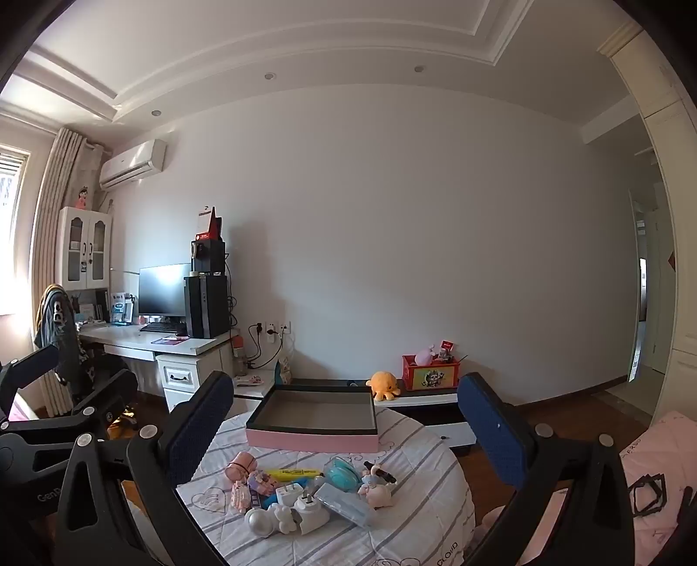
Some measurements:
Distance of the spot at (282,231) from camera < 1 m?
[a] Yes
[b] No
b

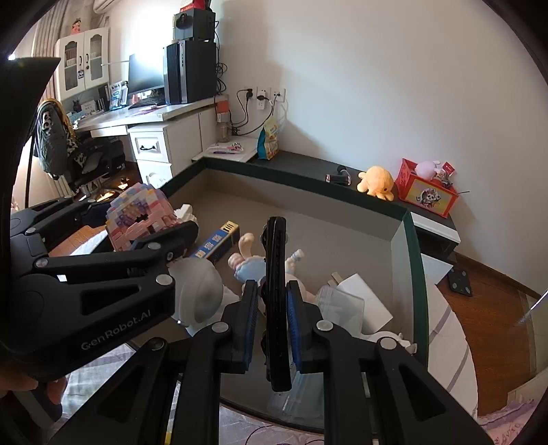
Distance of the spot at (328,347) from camera < 0.04 m?
[a] Yes
[b] No
b

